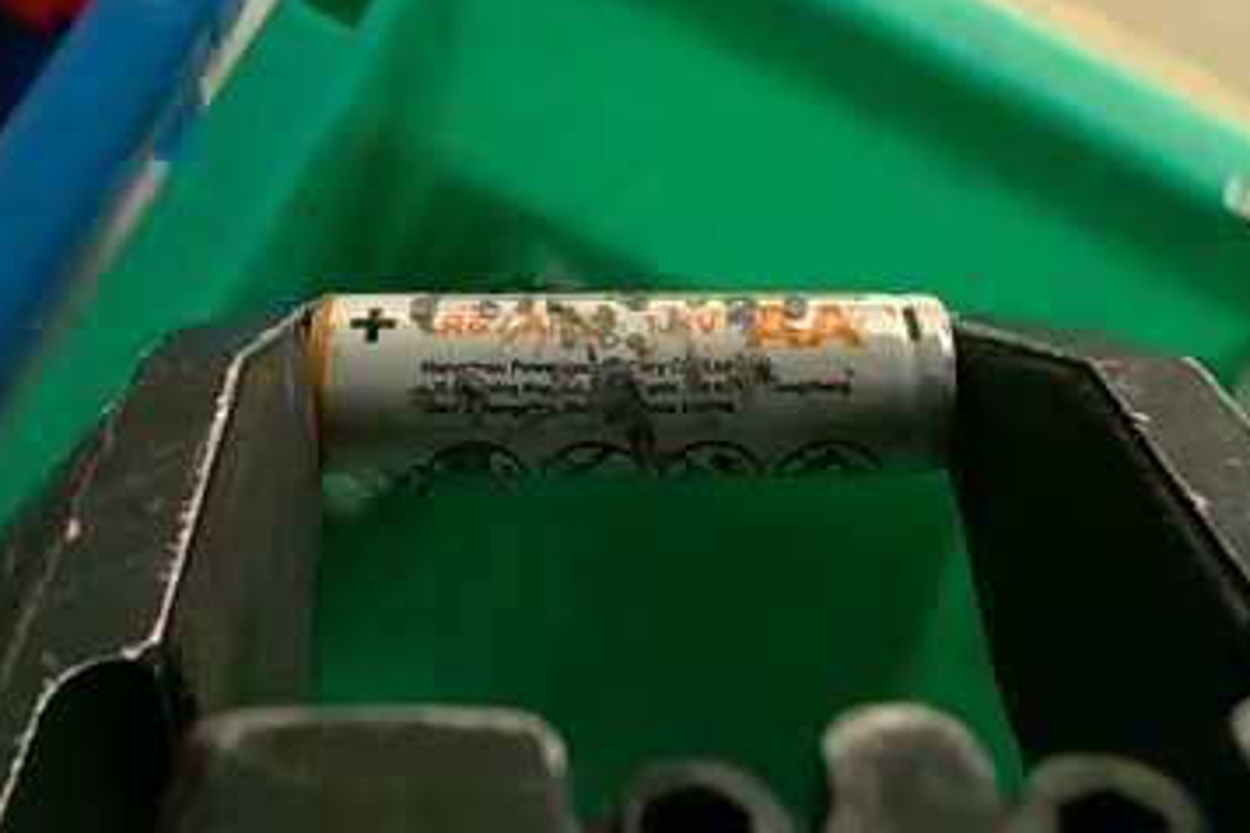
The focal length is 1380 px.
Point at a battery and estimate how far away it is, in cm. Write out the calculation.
Pixel: (442, 383)
Opposite edges: (320, 385), (954, 385)
Span in the image = 954 - 320 = 634 px
True span: about 4.5 cm
Depth = focal length * true span / span in the image = 1380 * 4.5 / 634 = 9.8 cm
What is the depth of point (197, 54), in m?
0.14
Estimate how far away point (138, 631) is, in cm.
6.0
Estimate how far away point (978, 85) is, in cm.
13.3
